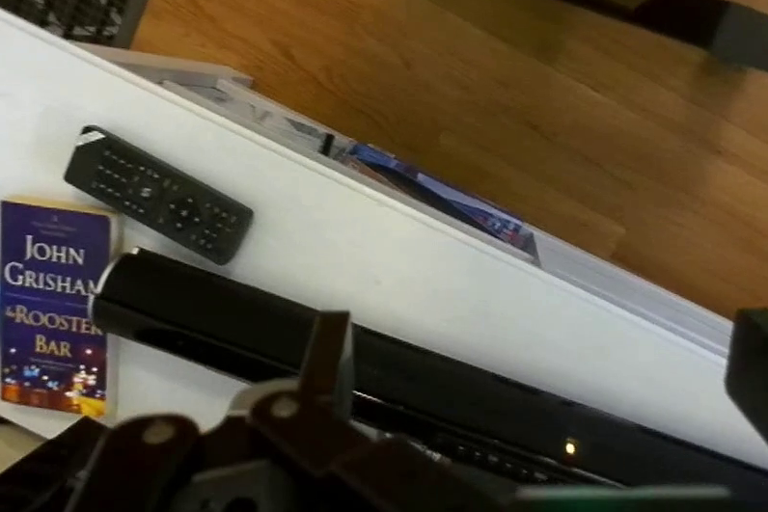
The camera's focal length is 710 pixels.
In this image, the depth of the remote is roughly 61.3 cm.
A ruler laid along the remote would read about 16.5 cm.
The distance from the camera to the book located at (57, 237) is 63.2 cm.
A gripper closing on the remote needs an opening of about 5.6 cm.
The straight-line distance between the book located at (57, 237) and the remote located at (118, 172) is 8.6 cm.
